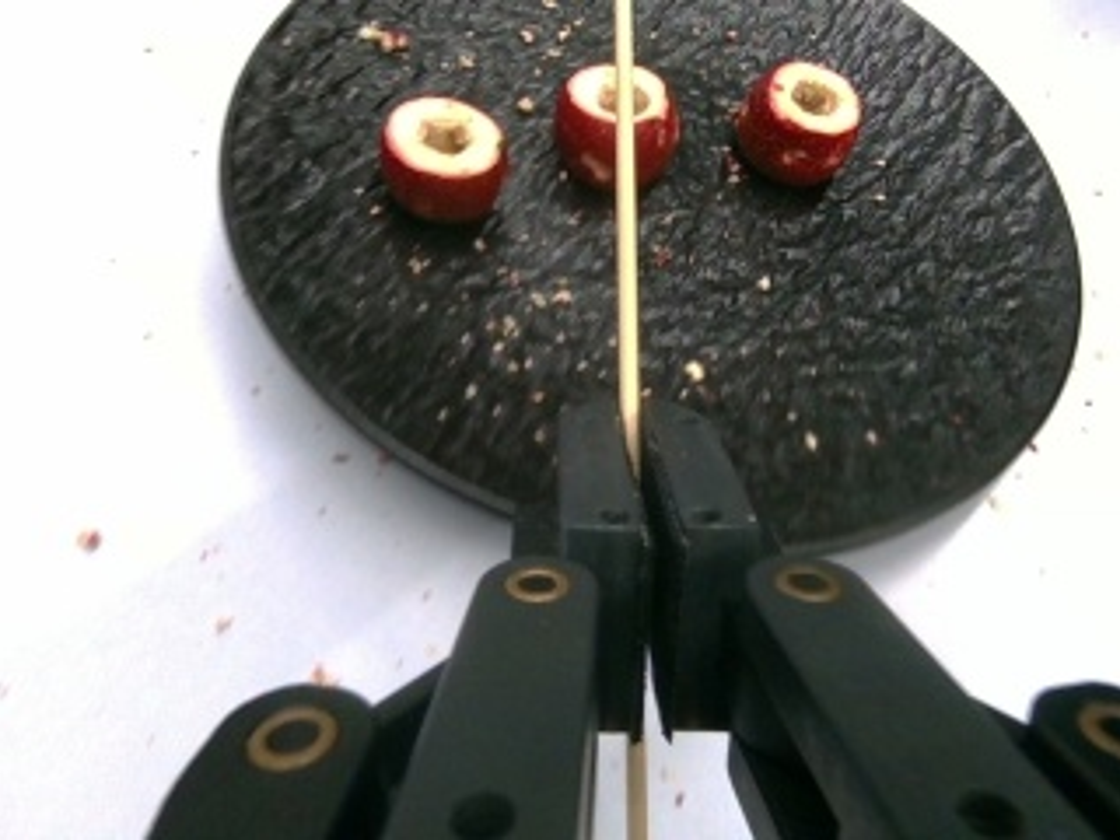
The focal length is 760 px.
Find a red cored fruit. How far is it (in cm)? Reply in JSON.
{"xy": [442, 148], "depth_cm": 17.9}
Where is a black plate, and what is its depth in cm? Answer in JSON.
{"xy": [866, 302], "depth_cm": 18.7}
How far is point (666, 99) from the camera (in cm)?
18.5
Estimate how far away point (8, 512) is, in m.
0.15
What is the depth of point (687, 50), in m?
0.22
